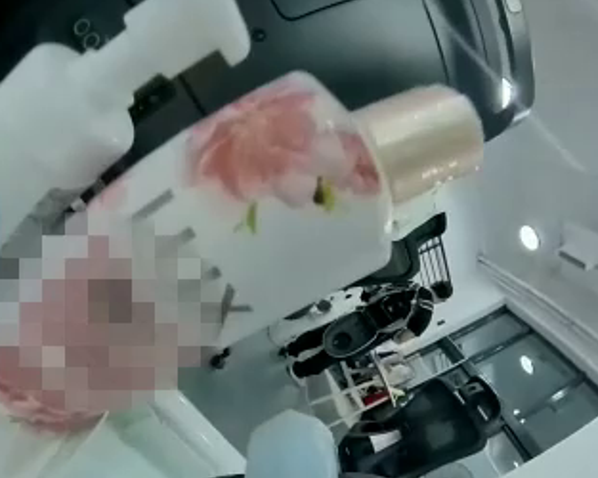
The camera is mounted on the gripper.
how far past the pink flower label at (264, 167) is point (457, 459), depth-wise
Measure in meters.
about 0.87m

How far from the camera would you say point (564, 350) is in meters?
about 4.01m

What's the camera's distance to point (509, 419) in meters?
about 3.52m

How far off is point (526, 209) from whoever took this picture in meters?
about 5.17m

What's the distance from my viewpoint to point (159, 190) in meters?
about 0.07m

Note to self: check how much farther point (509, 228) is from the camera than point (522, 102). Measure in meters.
about 5.40m

